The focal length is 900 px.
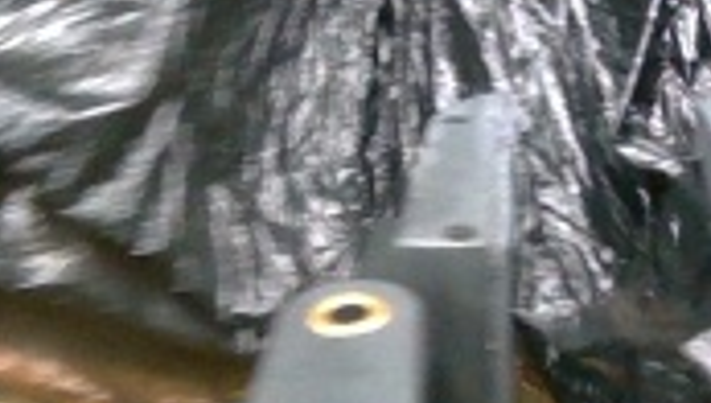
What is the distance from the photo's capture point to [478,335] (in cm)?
7.5

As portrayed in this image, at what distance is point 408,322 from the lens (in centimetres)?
6.7

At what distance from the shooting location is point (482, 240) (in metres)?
0.076

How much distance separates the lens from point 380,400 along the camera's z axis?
6.0 cm
